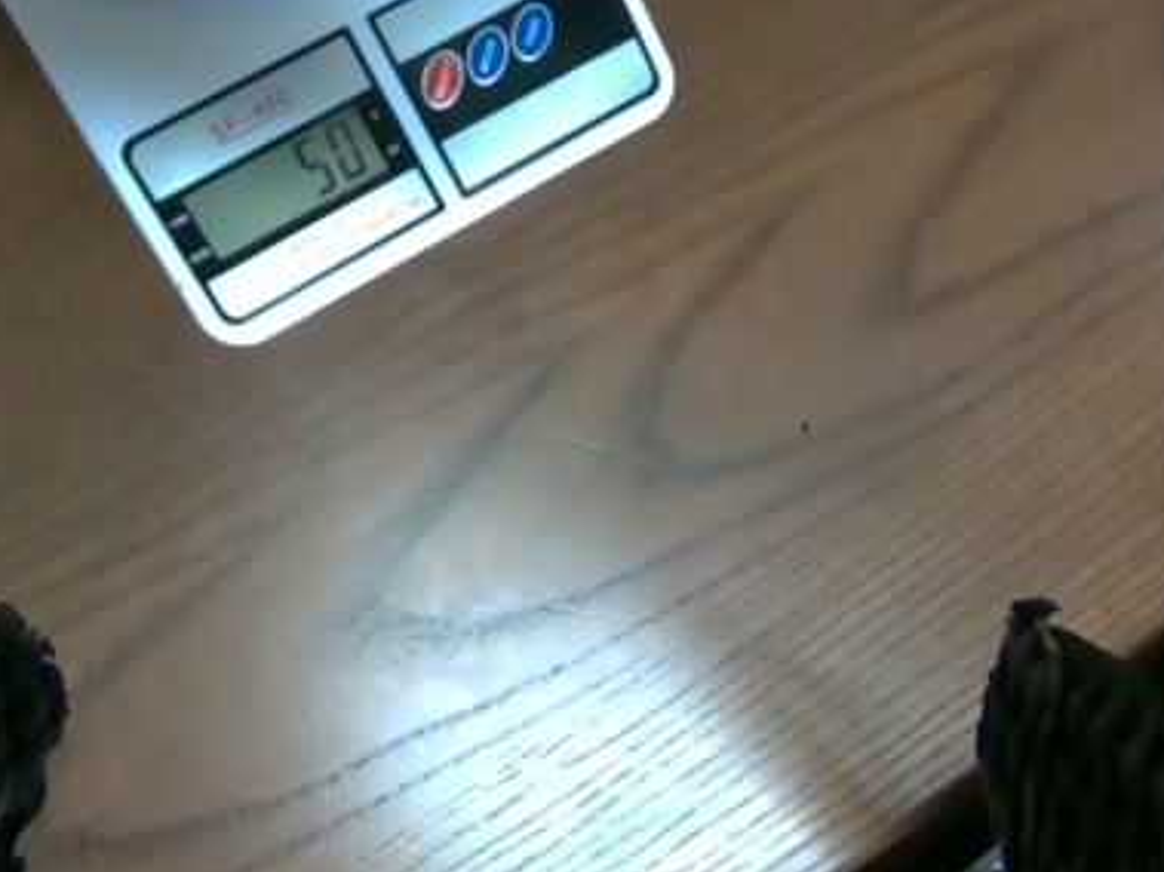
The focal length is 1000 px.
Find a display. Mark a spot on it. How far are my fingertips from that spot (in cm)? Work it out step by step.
Where the fingertips would meet: pixel (521, 682), depth ≈ 9.5 cm
Display: pixel (327, 161), depth ≈ 26.9 cm
Forward = object depth - fingertip depth = 26.9 - 9.5 = 17.4 cm
Right of the fingertips ≈ -5.4 cm
Down from the fingertips ≈ -7.9 cm
Total distance = √(forward² + right² + down²) = √(17.4² + (-5.4)² + (-7.9)²) = 19.9 cm
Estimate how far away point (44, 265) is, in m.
0.27
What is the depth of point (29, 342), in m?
0.27
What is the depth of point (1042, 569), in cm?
33.7
